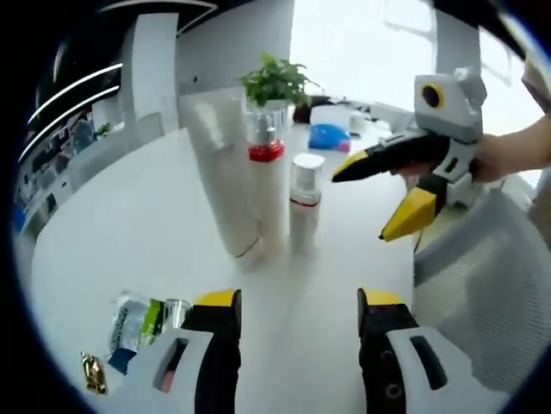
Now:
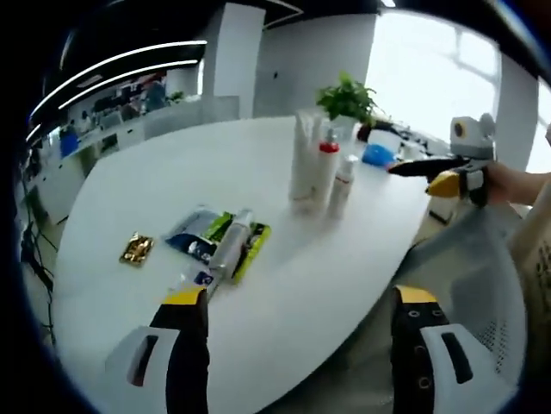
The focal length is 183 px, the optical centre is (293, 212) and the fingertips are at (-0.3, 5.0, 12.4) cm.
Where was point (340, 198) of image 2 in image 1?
[307, 227]
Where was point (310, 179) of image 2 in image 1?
[251, 214]
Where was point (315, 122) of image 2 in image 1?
[226, 113]
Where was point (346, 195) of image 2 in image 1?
[315, 222]
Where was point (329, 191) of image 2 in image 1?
[285, 219]
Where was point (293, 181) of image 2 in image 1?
[222, 229]
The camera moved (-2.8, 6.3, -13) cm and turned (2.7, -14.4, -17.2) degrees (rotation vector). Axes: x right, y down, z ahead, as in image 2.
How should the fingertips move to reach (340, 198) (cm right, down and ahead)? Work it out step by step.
In image 1: (307, 227)
Lens distortion: small
Corrected for the turn = (307, 227) rotated by (-2.7, 14.4, 17.2) degrees = (348, 247)
Disparity in y = 247 − 198 = 49 px
Pixels from centre = 247 − 212 = 35 px
Depth = (focal length × move down − pixels from centre × move ahead) ÷ disparity = (183 × 6.3 − 35 × (-13)) ÷ 49 = (1152.9 − (-455)) ÷ 49 = 1607.9 ÷ 49 = 32.8 cm
Right of the camera ≈ 8.6 cm
Down from the camera ≈ -2.5 cm
Offset = (right, down, depth) − fingertips = (8.6, -2.5, 32.8) − (-0.3, 5.0, 12.4) = (8.9, -7.5, 20.4) cm
If I closed now, would that point be between the fingertips? no
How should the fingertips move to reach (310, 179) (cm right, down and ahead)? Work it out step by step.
In image 1: (251, 214)
Lens distortion: small
Corrected for the turn = (251, 214) rotated by (-2.7, 14.4, 17.2) degrees = (297, 217)
Disparity in y = 217 − 179 = 38 px
Pixels from centre = 217 − 212 = 5 px
Depth = (focal length × move down − pixels from centre × move ahead) ÷ disparity = (183 × 6.3 − 5 × (-13)) ÷ 38 = (1152.9 − (-65)) ÷ 38 = 1217.9 ÷ 38 = 32.1 cm
Right of the camera = (x − centre x) × depth ÷ focal length = (310 − 293) × 32.1 ÷ 183 = 3.0 cm
Down from the camera = (y − centre y) × depth ÷ focal length = (179 − 212) × 32.1 ÷ 183 = -5.8 cm
Offset = (right, down, depth) − fingertips = (3.0, -5.8, 32.1) − (-0.3, 5.0, 12.4) = (3.3, -10.8, 19.7) cm
If I closed now, would that point be between the fingertips? no
